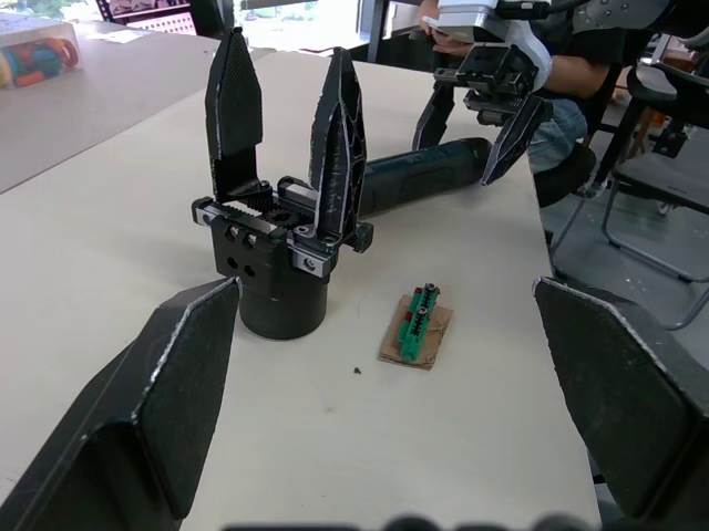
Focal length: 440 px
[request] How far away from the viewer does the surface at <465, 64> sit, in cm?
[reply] 32.8 cm.
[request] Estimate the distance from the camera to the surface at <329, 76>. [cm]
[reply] 16.2 cm.
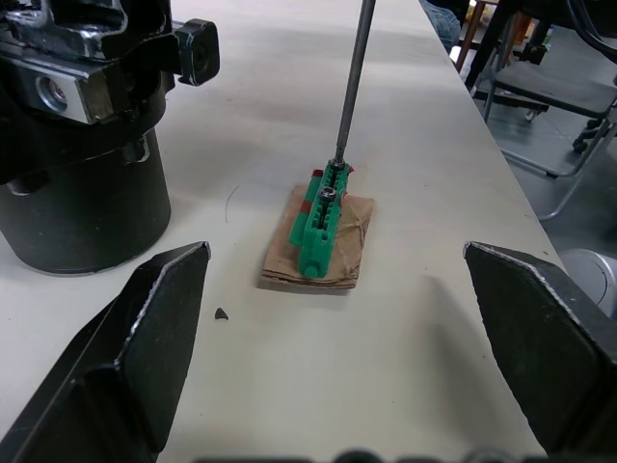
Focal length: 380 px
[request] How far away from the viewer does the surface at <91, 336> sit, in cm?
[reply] 6.1 cm.
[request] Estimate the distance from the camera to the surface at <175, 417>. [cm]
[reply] 8.3 cm.
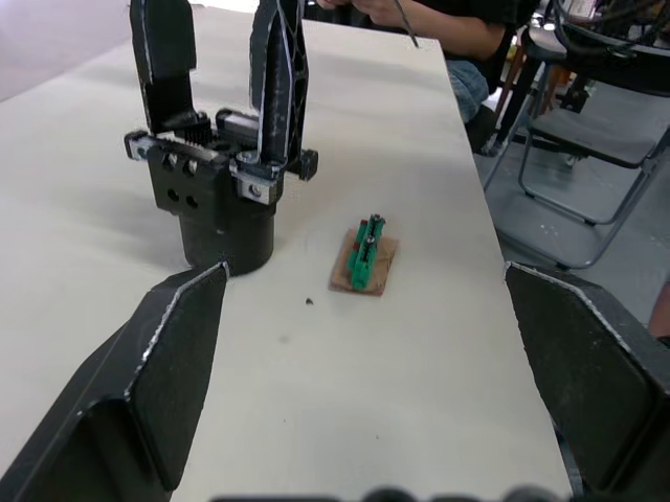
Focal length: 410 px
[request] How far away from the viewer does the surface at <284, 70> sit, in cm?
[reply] 15.3 cm.
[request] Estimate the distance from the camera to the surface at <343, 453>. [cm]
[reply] 15.1 cm.
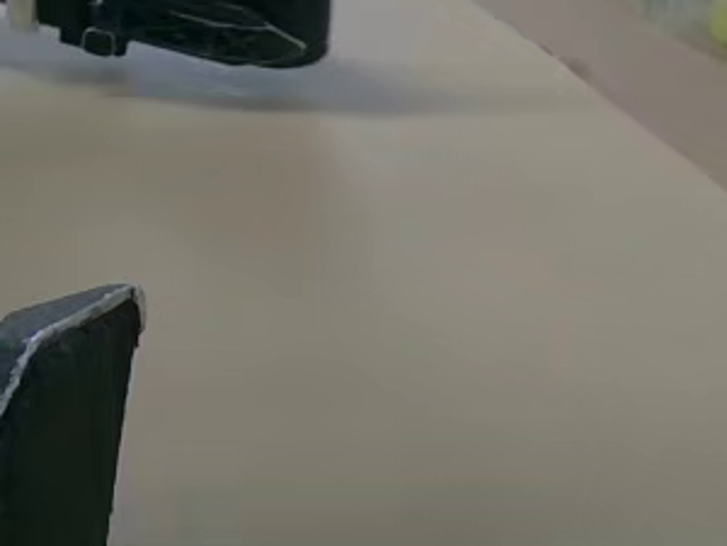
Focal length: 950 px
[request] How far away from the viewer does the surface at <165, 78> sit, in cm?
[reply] 39.7 cm.
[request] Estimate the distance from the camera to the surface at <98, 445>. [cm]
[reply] 9.0 cm.
